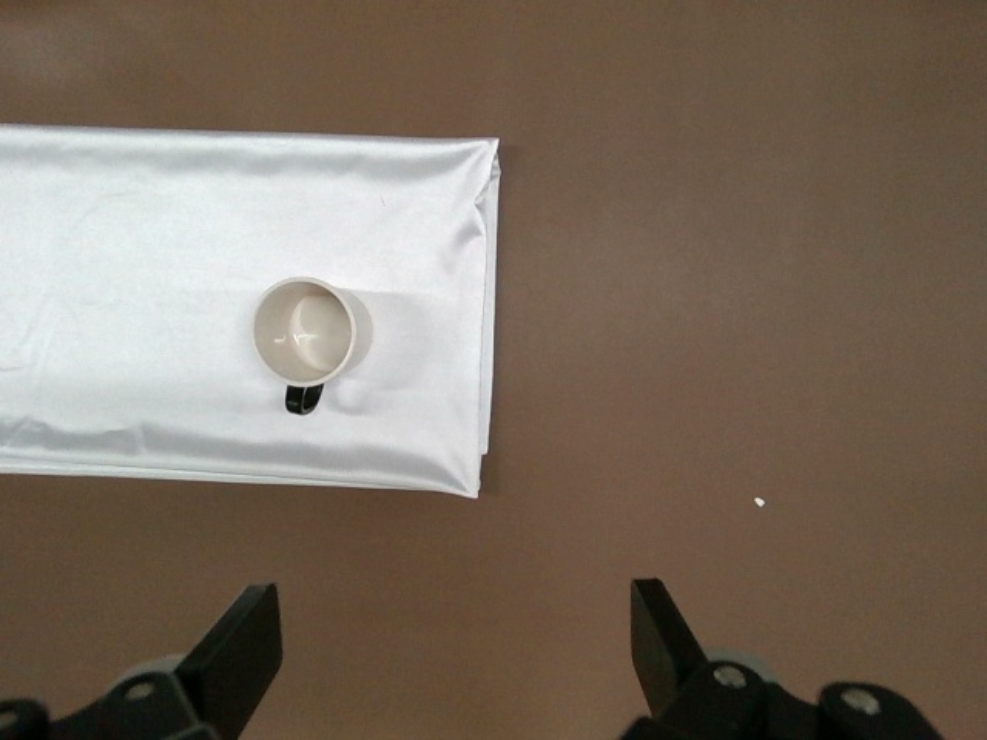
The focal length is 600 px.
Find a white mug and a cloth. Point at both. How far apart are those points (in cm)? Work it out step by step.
White mug: pixel (306, 330), depth ≈ 60.1 cm
Cloth: pixel (232, 309), depth ≈ 60.2 cm
Gap in the image plane ≈ 7.9 cm
Depth gap = 60.2 - 60.1 = 0.1 cm
Distance = √(gap in the image plane² + depth gap²) = √(7.9² + 0.1²) = 7.9 cm
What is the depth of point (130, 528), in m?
0.625
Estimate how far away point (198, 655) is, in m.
0.115
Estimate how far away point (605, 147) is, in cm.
58.3
